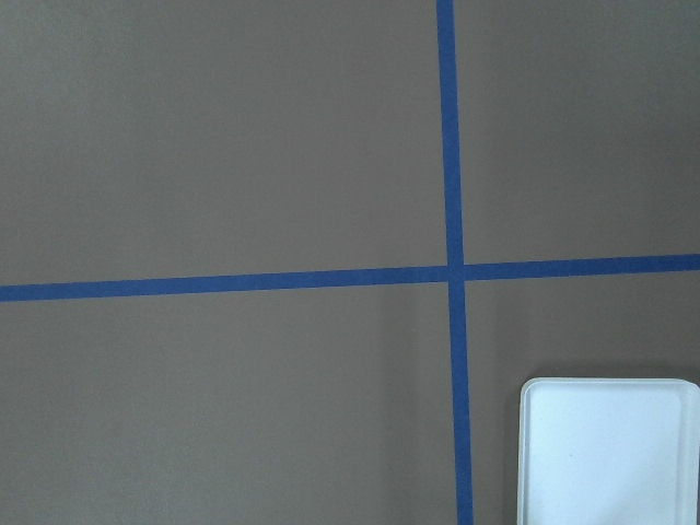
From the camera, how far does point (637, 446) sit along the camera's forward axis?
1.029 feet

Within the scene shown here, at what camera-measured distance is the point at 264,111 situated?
31.3 centimetres

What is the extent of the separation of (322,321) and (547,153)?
171 mm

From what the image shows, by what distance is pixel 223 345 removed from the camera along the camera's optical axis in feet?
1.058

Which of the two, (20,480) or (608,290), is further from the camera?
(20,480)

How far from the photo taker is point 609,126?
305 mm

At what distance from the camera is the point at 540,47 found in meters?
0.304

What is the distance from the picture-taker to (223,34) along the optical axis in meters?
0.311

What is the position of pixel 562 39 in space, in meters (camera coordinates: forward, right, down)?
(0.303, 0.127, -0.135)

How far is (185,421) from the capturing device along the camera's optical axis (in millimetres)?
327

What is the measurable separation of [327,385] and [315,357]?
0.064 ft

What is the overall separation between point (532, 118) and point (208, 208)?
0.674ft

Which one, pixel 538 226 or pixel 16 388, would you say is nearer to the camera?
pixel 538 226

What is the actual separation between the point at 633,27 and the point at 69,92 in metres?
0.346

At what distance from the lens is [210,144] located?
0.316 meters

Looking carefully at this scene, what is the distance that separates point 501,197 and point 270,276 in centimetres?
15.0

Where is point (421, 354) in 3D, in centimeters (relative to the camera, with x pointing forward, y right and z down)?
(31.8, 4.4, 5.6)

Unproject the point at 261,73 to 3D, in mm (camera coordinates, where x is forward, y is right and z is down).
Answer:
(312, -54, -117)

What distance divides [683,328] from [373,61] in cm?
24.9

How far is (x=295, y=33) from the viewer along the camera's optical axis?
310 mm

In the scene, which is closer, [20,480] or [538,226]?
[538,226]
